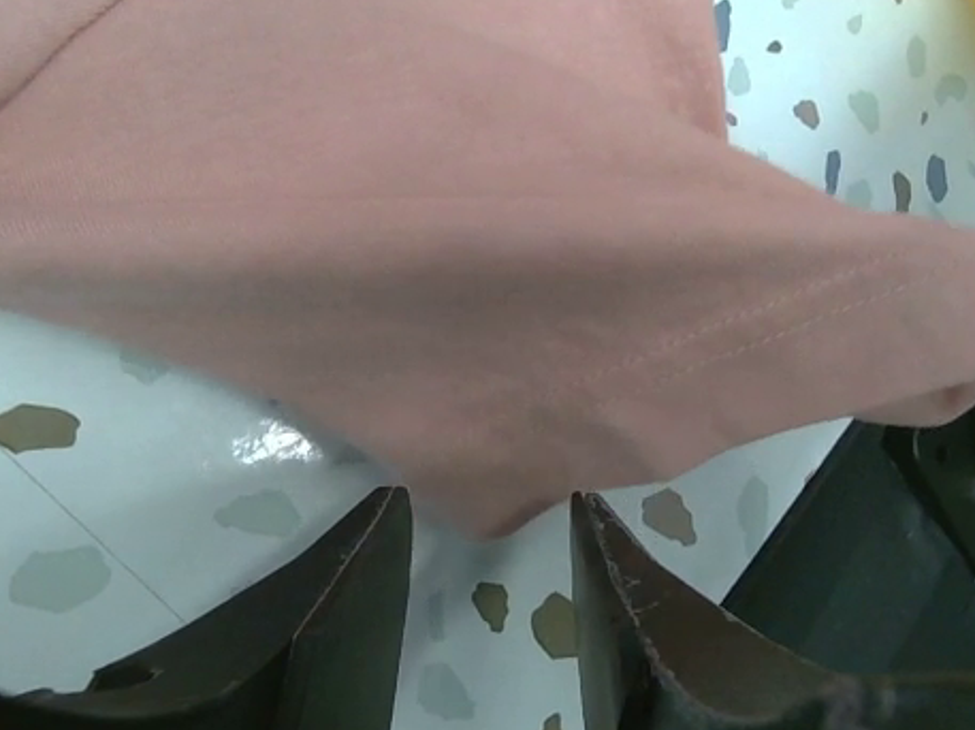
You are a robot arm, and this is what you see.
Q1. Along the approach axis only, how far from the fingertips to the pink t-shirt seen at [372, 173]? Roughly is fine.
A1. 6 cm

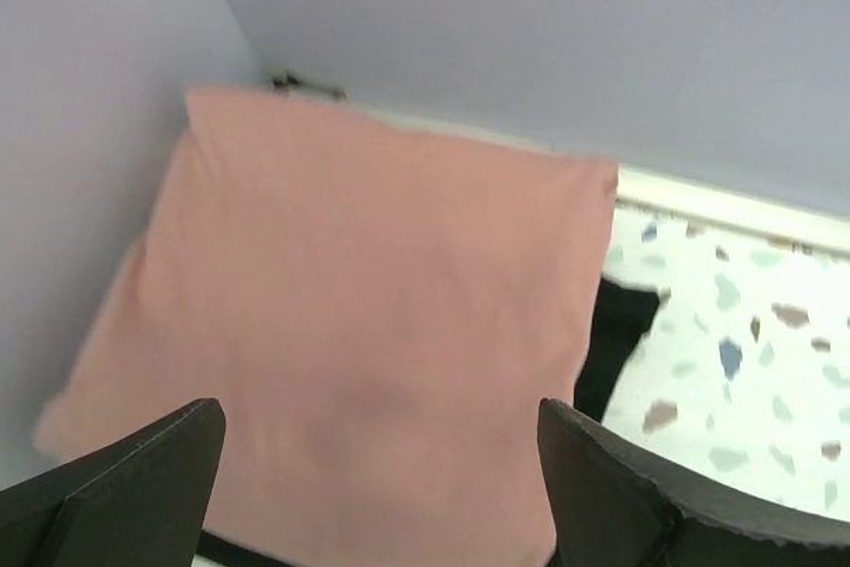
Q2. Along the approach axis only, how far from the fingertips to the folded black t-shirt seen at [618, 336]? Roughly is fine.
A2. 10 cm

